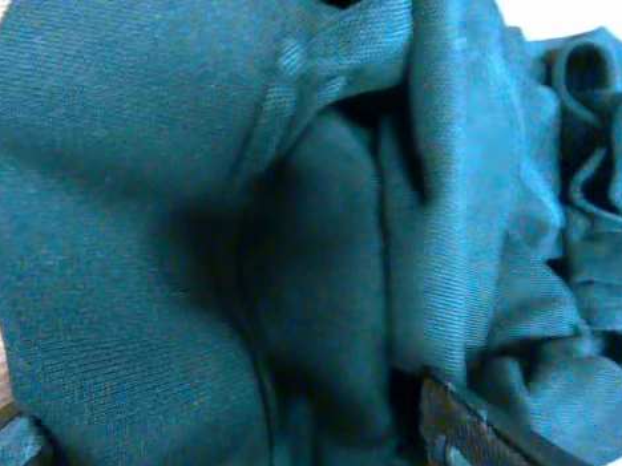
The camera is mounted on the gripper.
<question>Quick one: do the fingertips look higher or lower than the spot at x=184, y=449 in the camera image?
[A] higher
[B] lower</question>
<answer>A</answer>
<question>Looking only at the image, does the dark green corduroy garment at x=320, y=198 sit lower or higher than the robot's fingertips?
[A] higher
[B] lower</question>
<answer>A</answer>
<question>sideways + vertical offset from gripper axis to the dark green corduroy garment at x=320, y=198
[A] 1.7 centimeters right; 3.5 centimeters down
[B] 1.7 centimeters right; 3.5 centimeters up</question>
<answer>B</answer>
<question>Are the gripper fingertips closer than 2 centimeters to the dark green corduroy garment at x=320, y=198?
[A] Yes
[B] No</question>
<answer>B</answer>
